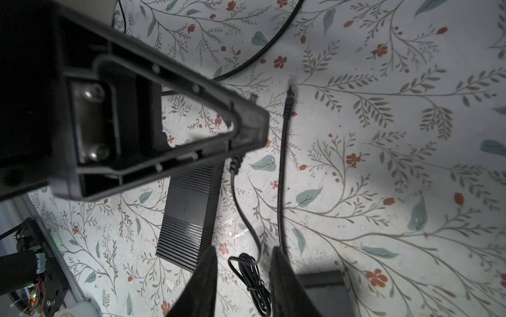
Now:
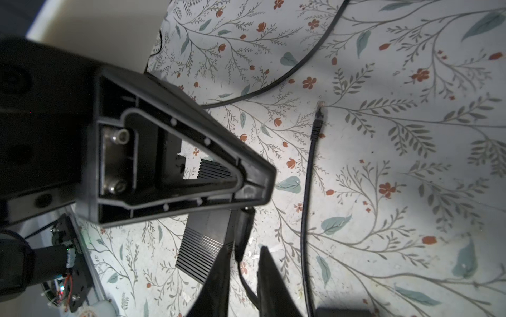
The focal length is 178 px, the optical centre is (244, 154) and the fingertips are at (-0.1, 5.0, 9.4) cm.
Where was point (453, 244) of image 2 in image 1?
[408, 202]
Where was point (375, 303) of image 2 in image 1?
[344, 263]
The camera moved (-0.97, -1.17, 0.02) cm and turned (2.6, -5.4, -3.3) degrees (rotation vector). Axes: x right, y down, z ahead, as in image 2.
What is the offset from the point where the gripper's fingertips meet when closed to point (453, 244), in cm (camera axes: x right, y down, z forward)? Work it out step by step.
In image 1: (408, 202)
Lens distortion: small, but non-square pixels can throw off triangulation
Depth by eye ≈ 14.8 cm
Right of the camera ≈ 17.5 cm
Down from the camera ≈ 7.0 cm
Offset = (right, down, depth) - fingertips = (17.5, 7.0, 14.8) - (-0.1, 5.0, 9.4) = (17.6, 2.0, 5.4) cm
Would closing now pinch that exact spot? no
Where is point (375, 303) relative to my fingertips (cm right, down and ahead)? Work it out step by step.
In image 1: (344, 263)
Lens distortion: small, but non-square pixels can throw off triangulation
Depth by eye ≈ 16.3 cm
Right of the camera ≈ 12.1 cm
Down from the camera ≈ 12.8 cm
Offset = (right, down, depth) - fingertips = (12.1, 12.8, 16.3) - (-0.1, 5.0, 9.4) = (12.2, 7.8, 6.9) cm
Would closing now pinch that exact spot? no
